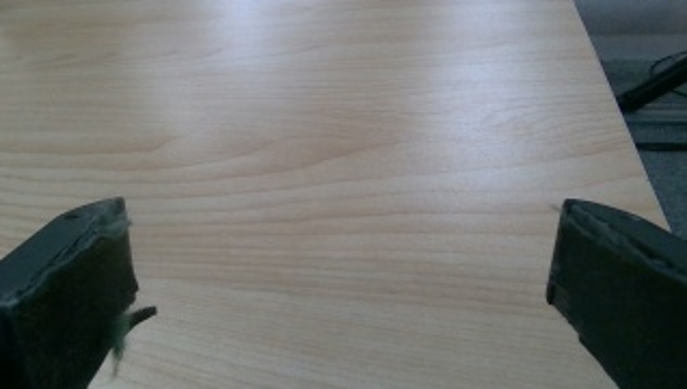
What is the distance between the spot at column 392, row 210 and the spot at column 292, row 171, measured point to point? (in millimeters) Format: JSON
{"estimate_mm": 49}
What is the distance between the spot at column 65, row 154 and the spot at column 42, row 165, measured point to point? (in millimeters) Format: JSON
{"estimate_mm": 12}
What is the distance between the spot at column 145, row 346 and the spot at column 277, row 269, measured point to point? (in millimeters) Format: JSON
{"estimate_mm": 49}
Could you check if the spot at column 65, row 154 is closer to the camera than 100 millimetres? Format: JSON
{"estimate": false}
